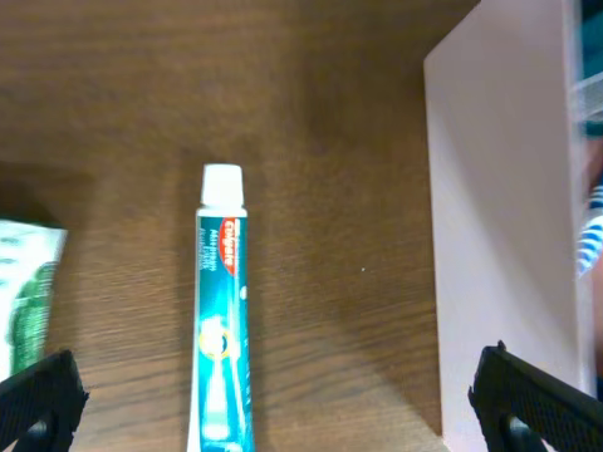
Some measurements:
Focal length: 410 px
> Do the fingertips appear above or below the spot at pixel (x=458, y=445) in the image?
In the image, the fingertips are above the spot at pixel (x=458, y=445).
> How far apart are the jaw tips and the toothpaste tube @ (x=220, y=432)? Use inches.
Roughly 4.2 inches.
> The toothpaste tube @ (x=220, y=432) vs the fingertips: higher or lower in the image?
The toothpaste tube @ (x=220, y=432) is lower in the image.
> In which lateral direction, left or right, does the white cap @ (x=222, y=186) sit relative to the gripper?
Left!
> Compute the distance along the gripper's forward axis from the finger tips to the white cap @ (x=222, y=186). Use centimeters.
9.7 centimeters or so.
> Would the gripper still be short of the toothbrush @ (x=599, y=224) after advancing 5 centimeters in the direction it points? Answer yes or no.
Yes.
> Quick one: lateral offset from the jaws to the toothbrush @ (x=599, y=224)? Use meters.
0.159 meters right, more or less.
